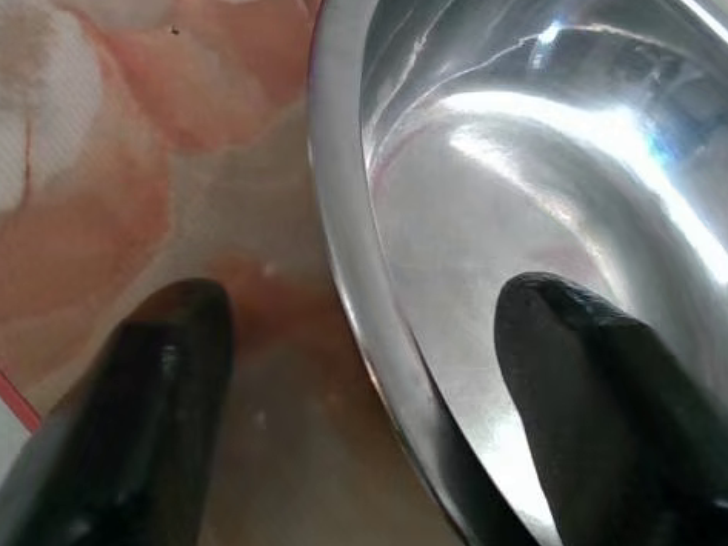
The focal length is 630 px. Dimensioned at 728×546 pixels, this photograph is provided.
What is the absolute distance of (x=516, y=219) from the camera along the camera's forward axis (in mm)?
163

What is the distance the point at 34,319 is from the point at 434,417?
6.8cm

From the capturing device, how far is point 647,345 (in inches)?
2.93

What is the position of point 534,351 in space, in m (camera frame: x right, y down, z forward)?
(0.025, 0.011, 0.093)

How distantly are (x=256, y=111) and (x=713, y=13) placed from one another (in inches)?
4.88

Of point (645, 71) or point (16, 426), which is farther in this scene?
point (645, 71)

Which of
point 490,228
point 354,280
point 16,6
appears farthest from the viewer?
point 490,228

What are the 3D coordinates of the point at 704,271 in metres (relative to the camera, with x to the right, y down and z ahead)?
(0.093, -0.001, 0.178)

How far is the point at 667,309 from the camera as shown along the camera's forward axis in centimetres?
18.2

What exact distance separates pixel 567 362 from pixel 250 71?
98 millimetres

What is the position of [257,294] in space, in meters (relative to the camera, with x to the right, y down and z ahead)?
(-0.021, 0.004, 0.122)

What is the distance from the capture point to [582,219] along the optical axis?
0.173 meters

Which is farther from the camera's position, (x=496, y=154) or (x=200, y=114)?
(x=496, y=154)

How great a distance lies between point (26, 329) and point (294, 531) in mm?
55

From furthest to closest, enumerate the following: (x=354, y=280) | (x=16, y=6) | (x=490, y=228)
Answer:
(x=490, y=228) → (x=16, y=6) → (x=354, y=280)

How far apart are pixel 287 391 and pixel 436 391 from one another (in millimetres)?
45

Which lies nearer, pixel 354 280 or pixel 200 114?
pixel 354 280

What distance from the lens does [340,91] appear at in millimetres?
91

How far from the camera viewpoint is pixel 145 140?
0.400ft

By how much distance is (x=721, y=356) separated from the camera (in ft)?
0.591

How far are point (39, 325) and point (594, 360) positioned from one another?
84 millimetres

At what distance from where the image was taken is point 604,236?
6.90 inches

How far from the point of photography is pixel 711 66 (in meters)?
0.169
